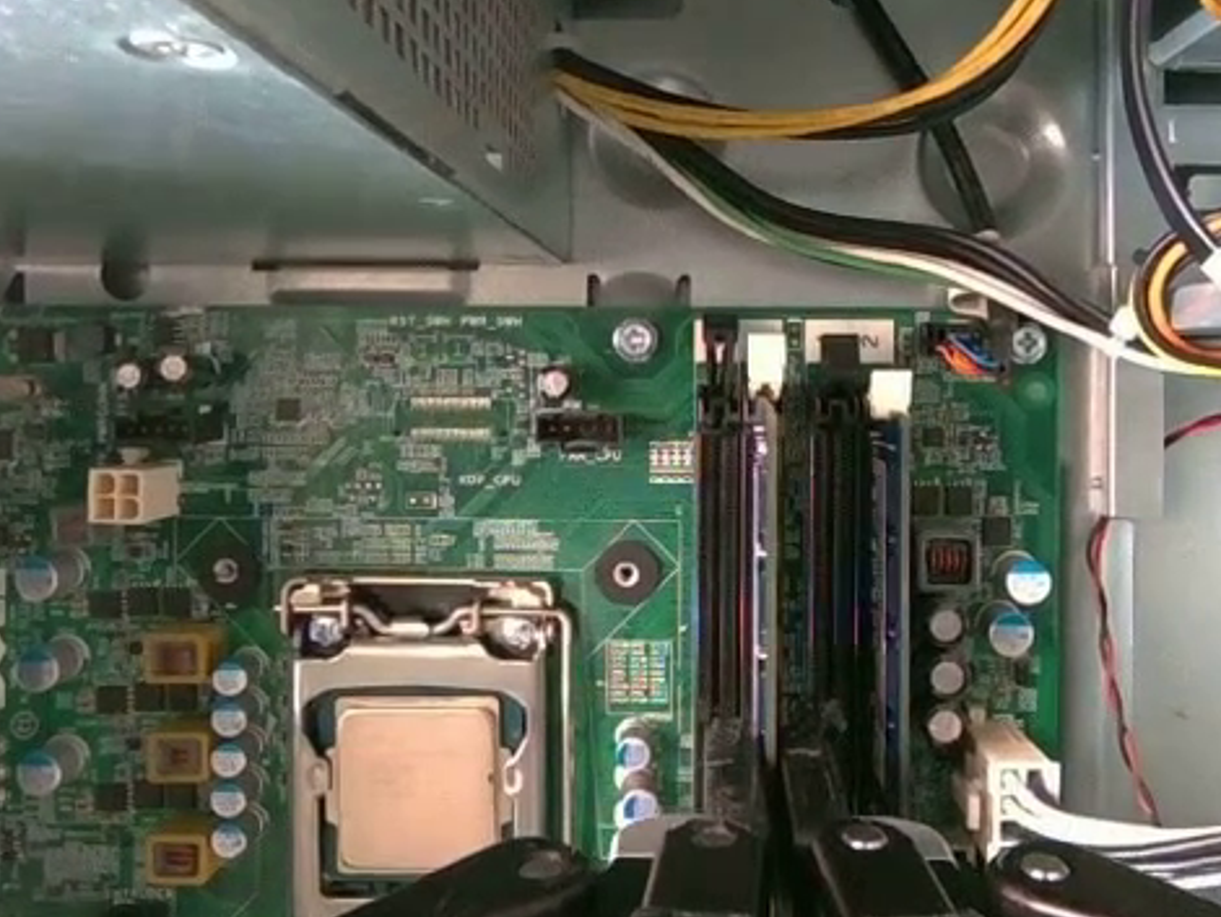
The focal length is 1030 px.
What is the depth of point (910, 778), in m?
0.180
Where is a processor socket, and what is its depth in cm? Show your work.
Pixel: (409, 772)
Edges: (330, 789), (502, 785)
Span in pixels = sqrt((502 - 330)^2 + (789 - 785)^2) = 172 px
Physical span ≈ 3.1 cm
Depth = focal length * physical span / span in pixels = 1030 * 3.1 / 172 = 18.6 cm
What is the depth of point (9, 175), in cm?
11.1
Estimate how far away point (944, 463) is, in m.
0.191
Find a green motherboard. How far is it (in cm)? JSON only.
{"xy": [398, 435], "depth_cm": 19.2}
